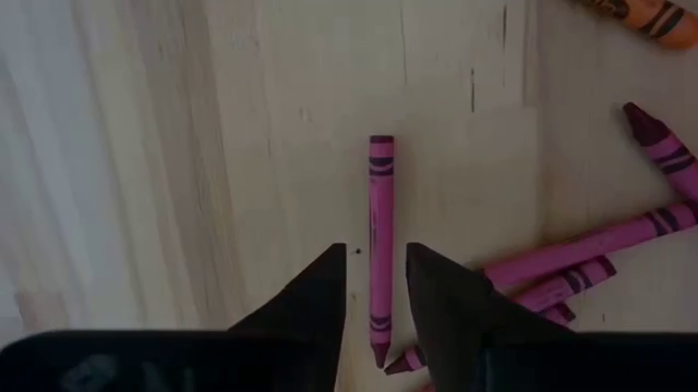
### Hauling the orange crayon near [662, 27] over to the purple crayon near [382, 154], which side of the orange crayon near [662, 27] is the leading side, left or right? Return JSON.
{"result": "left"}

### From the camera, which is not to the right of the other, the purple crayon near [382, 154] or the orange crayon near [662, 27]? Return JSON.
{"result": "the purple crayon"}

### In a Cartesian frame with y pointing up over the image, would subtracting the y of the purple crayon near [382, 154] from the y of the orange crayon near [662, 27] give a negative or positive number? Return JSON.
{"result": "positive"}

